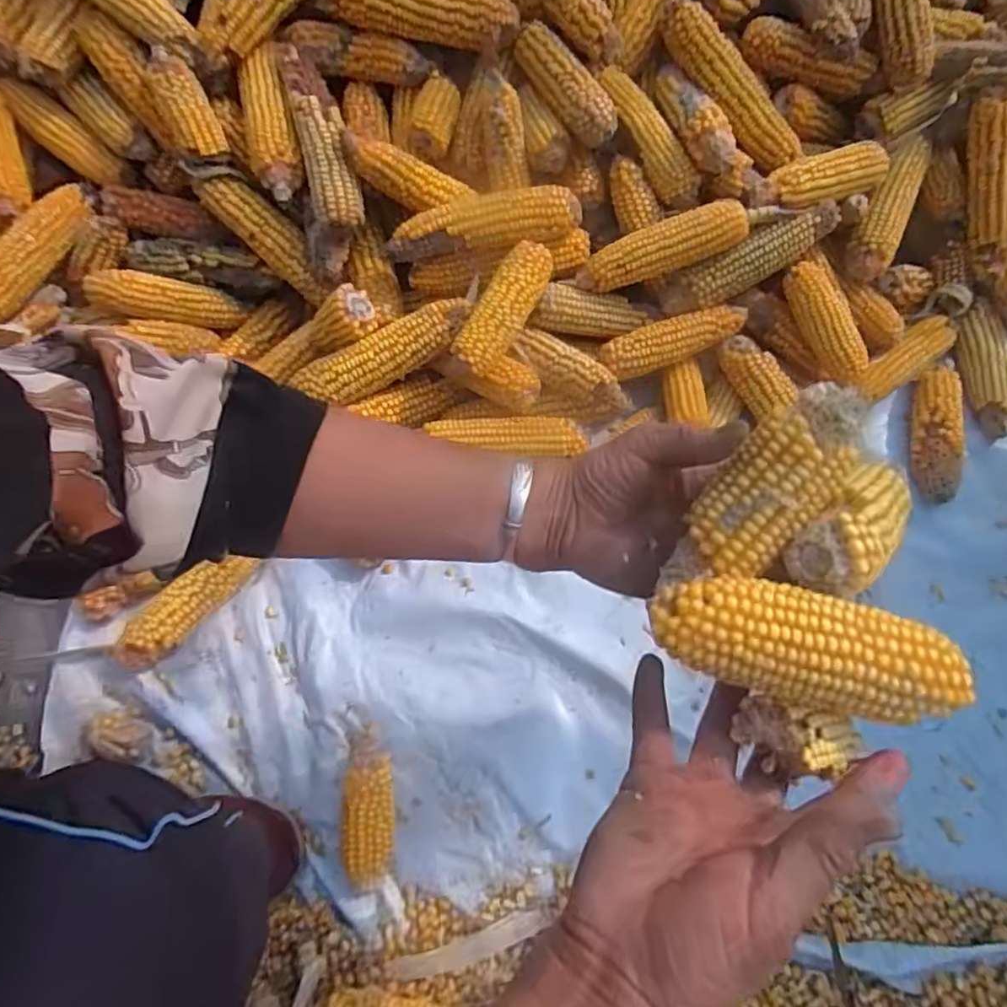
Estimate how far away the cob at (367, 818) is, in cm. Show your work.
Edges: (367, 724), (367, 890)
Physical span ≈ 15.1 cm
Span in the image = 890 - 724 = 166 px
Focal length ≈ 620 px
Depth = focal length * physical span / span in the image = 620 * 15.1 / 166 = 56.4 cm
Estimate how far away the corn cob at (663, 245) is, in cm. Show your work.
Edges: (577, 282), (748, 213)
Physical span ≈ 19.1 cm
Span in the image = sqrt((748 - 577)^2 + (282 - 213)^2) = 184 px
Depth = focal length * physical span / span in the image = 620 * 19.1 / 184 = 64.4 cm
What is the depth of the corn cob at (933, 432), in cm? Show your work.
Edges: (937, 363), (937, 505)
Physical span ≈ 15.5 cm
Span in the image = 505 - 363 = 142 px
Depth = focal length * physical span / span in the image = 620 * 15.5 / 142 = 67.7 cm
